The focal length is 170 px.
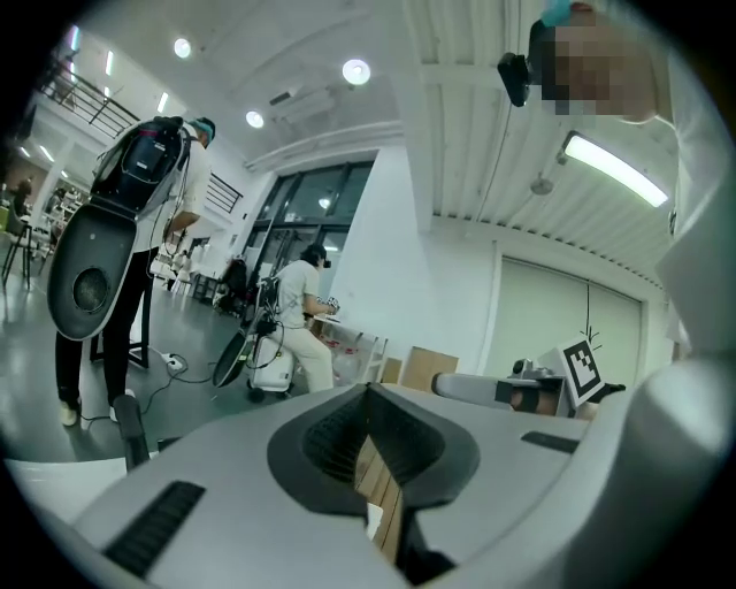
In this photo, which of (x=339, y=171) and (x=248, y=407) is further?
(x=339, y=171)

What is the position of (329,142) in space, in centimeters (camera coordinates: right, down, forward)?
(-95.9, -394.1, 354.3)

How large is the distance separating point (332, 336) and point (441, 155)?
2.52 metres

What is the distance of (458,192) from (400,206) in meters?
1.09

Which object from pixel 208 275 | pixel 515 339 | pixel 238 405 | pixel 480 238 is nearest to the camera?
pixel 238 405

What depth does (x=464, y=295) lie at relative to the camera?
2.20 metres

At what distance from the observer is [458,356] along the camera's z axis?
2.05 meters

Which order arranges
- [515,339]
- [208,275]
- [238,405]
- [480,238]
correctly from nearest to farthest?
[238,405]
[515,339]
[480,238]
[208,275]

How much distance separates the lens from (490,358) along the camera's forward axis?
1989 mm

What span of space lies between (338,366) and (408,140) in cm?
235.9

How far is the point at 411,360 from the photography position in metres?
2.18

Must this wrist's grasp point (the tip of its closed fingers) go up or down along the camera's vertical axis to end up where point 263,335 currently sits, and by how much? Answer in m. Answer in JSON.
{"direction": "down", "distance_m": 0.245}

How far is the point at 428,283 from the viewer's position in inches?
93.78

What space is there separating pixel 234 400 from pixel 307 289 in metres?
1.06

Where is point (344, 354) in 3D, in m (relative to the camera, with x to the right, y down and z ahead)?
(-0.259, 0.685, 1.931)

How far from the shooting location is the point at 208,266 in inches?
169.61

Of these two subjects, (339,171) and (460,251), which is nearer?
(460,251)

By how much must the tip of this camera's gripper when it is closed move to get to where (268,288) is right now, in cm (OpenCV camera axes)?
(-72.6, -10.7, 106.0)

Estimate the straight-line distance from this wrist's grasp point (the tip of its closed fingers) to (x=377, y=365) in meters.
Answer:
2.10

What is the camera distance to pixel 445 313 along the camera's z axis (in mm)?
2226

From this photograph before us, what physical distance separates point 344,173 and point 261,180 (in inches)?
121.94

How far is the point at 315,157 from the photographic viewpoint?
3.91m

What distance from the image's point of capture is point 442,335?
2.18 m

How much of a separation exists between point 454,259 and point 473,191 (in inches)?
37.57

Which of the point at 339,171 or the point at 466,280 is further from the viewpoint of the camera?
the point at 339,171

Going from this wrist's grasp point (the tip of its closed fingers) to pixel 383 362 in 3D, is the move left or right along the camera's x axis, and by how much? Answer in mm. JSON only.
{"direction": "right", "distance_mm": 207}

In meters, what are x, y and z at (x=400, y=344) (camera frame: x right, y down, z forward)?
(0.463, 0.673, 2.305)
